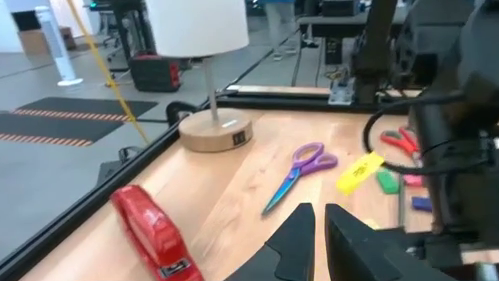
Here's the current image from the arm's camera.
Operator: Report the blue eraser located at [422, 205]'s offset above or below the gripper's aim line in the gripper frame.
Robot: down 14.1 centimeters
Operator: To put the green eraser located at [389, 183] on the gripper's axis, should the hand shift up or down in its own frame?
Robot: down
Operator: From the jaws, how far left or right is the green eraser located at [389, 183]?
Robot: right 13.3 centimeters
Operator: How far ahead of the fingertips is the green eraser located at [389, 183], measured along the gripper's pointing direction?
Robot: about 33.7 centimeters
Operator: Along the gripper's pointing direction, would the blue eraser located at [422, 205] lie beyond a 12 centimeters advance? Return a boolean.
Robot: true
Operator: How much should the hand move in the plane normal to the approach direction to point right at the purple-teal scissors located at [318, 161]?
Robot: right 3.4 centimeters, then down 12.2 centimeters
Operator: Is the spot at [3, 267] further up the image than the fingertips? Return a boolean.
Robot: false
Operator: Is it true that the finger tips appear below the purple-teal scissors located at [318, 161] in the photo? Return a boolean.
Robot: true
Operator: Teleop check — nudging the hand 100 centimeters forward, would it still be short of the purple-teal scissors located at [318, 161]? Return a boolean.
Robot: false
